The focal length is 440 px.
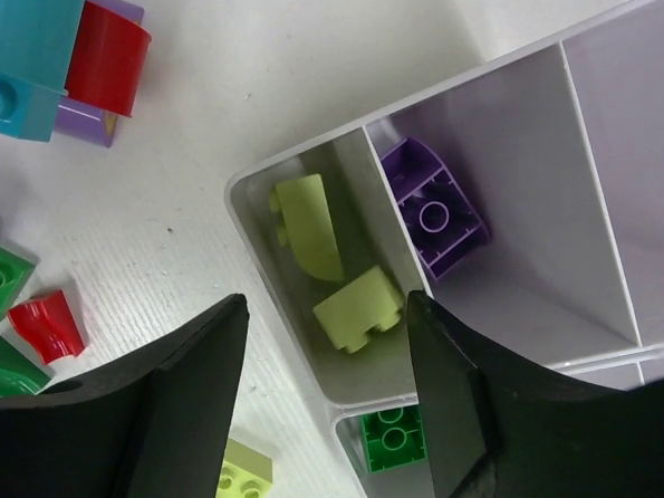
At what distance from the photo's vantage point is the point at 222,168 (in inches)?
8.35

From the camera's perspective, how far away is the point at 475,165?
18.0cm

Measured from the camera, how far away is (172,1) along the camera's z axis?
195 mm

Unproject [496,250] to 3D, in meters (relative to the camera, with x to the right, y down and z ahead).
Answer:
(0.075, 0.001, 0.198)

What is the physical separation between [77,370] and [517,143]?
225mm

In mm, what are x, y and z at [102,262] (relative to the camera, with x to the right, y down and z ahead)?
(-110, 7, 213)

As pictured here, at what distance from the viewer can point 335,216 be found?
20.9 centimetres

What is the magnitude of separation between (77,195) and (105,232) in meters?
0.021

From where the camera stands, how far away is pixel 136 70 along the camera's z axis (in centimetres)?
16.2

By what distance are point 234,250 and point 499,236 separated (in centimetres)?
12.5

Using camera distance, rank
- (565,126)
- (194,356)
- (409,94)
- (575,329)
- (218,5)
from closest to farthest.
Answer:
(194,356), (565,126), (575,329), (218,5), (409,94)

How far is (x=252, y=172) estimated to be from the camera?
0.143 meters

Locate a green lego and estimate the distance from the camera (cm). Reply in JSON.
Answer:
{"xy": [390, 438], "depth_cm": 22.8}

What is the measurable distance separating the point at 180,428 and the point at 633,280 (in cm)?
15.4

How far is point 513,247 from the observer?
0.180m

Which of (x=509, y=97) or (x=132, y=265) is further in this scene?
(x=132, y=265)

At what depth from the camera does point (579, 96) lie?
6.62 inches

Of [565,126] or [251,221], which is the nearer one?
[565,126]
